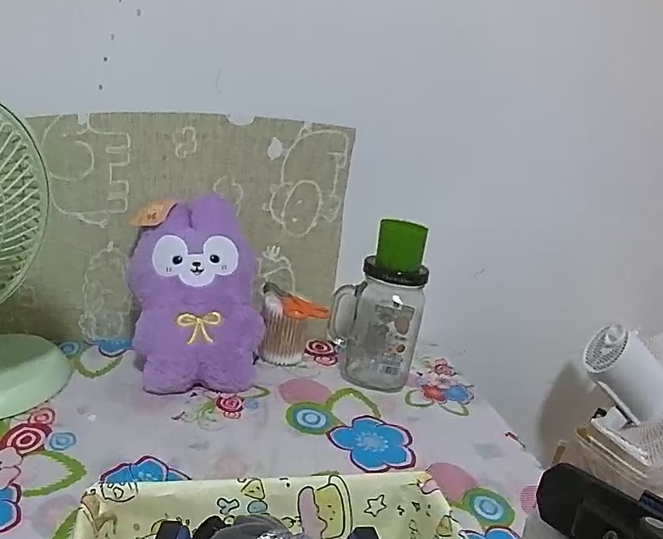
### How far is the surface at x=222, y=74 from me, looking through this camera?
21.6 in, roughly.

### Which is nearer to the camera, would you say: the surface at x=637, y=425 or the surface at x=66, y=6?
the surface at x=66, y=6

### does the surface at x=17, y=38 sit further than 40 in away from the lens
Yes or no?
No.

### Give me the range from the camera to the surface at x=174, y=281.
The surface at x=174, y=281 sits about 19.4 in away.

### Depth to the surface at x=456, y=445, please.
18.6 in from the camera.

